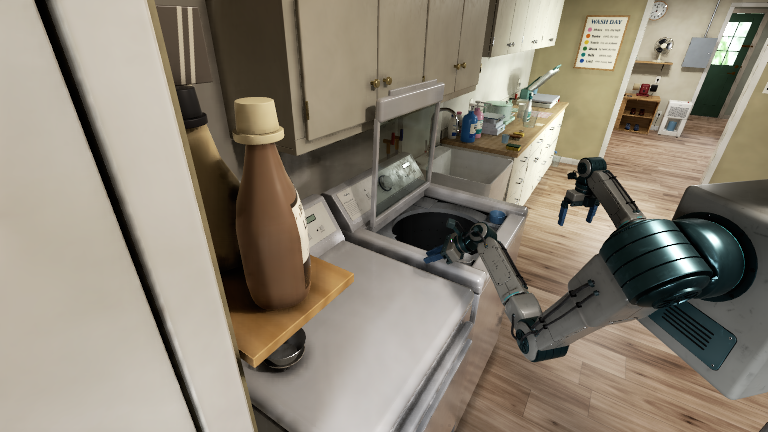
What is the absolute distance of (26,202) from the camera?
236 millimetres

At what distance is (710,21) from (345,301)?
8.100 m

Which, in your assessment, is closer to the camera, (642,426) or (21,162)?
(21,162)

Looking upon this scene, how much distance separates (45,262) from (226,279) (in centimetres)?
32.1

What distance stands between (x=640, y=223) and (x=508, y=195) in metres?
2.421

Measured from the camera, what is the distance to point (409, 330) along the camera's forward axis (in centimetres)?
104.6

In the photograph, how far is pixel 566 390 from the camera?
6.332 ft

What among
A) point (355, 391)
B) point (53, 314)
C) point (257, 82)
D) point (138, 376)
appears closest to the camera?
point (53, 314)

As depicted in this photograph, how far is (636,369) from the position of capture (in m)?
2.059

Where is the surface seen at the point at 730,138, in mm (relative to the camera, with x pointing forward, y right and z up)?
(4107, 3956, 885)

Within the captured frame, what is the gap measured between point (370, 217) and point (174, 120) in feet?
4.005

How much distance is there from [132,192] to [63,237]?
0.053 meters

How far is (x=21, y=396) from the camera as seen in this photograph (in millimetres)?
262

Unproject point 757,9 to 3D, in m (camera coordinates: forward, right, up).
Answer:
(7.093, 7.365, 4.072)

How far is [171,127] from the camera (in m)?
0.292

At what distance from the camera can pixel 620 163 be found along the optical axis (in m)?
5.190

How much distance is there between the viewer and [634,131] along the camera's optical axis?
265.80 inches

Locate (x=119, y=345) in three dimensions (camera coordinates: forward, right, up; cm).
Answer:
(31.3, -23.0, -11.3)

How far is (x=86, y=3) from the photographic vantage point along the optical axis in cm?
22.7

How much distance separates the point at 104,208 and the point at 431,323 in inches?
36.68

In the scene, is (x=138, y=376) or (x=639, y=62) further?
(x=639, y=62)

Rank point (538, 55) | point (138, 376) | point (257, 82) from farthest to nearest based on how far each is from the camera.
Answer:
point (538, 55) → point (257, 82) → point (138, 376)

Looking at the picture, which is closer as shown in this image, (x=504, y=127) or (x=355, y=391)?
(x=355, y=391)
